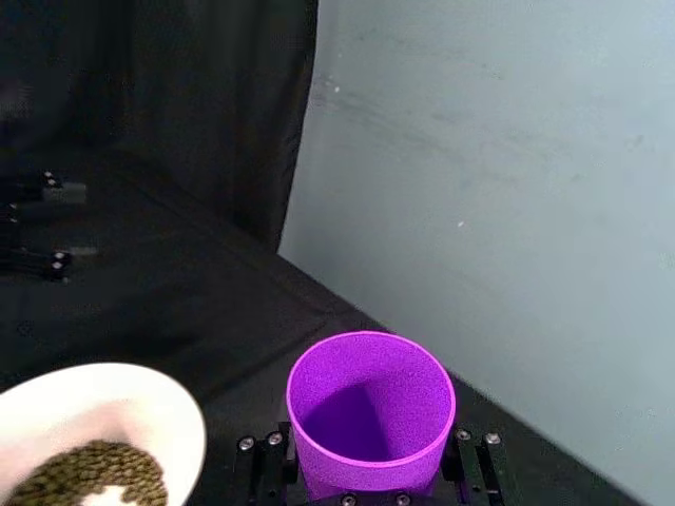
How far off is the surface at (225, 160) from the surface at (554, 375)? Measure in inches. About 29.2 inches.
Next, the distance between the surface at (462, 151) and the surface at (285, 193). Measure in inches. Around 14.9 inches, point to point.
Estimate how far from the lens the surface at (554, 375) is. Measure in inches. Its depth is about 26.8 inches.
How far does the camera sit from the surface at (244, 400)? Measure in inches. Looks like 14.5 inches.
